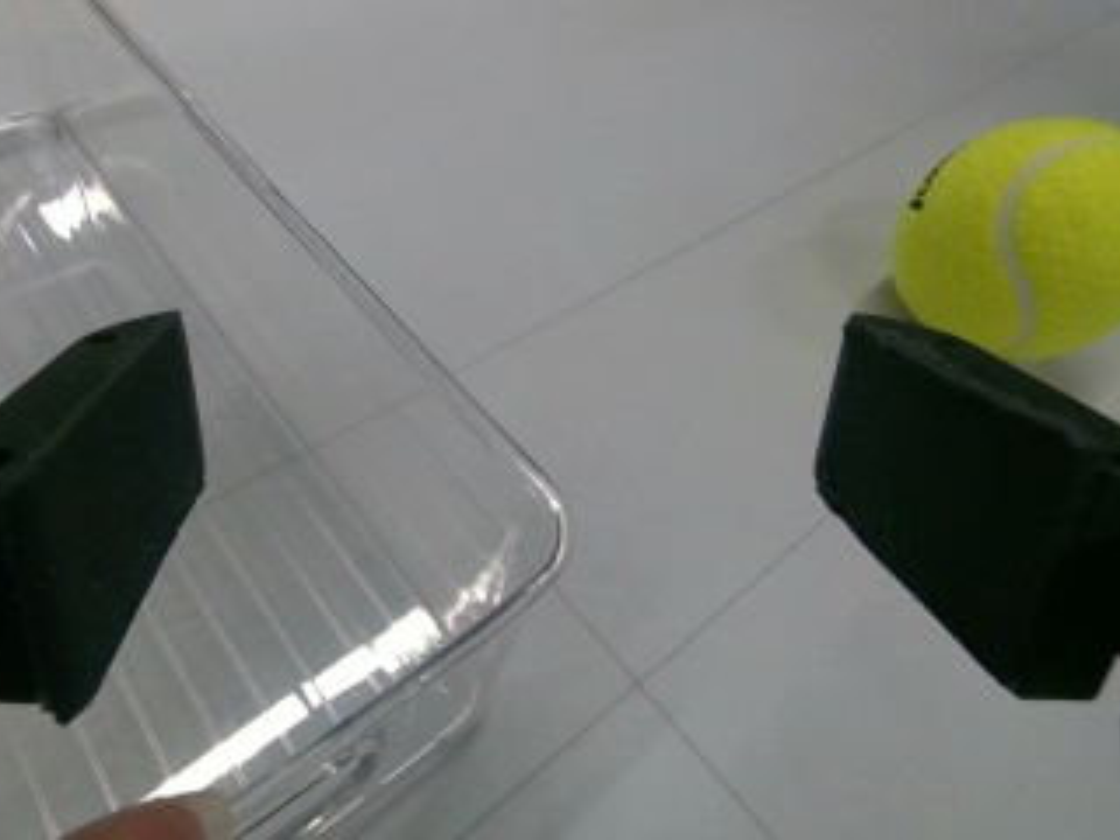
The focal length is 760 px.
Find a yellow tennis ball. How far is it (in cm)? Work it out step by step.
Position in the image: (1041, 229)
Edges: (1039, 120), (1039, 355)
Size in the image = 355 - 120 = 235 px
Physical size ≈ 6.3 cm
Distance = focal length * physical size / size in the image = 760 * 6.3 / 235 = 20.4 cm
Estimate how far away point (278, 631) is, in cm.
16.2
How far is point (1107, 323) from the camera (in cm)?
19.9
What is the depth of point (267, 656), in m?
0.16
